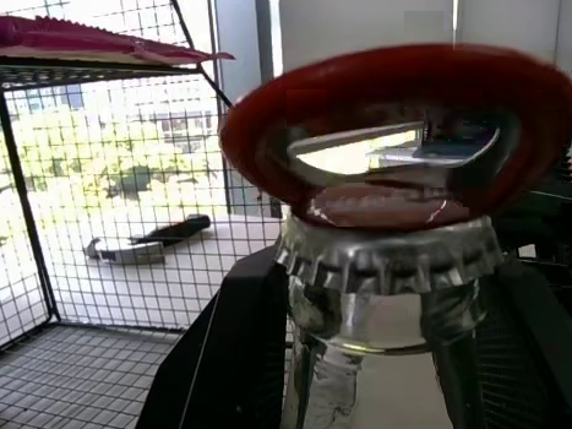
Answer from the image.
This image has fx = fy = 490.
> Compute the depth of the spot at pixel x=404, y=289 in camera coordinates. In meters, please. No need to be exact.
0.07 meters
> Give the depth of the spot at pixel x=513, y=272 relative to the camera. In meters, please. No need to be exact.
0.08 meters
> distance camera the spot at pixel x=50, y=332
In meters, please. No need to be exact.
0.43 meters
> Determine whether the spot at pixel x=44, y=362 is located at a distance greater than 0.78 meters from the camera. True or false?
False
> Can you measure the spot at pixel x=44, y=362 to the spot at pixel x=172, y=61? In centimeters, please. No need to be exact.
26 centimeters
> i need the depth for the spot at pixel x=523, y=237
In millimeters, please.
146 millimeters
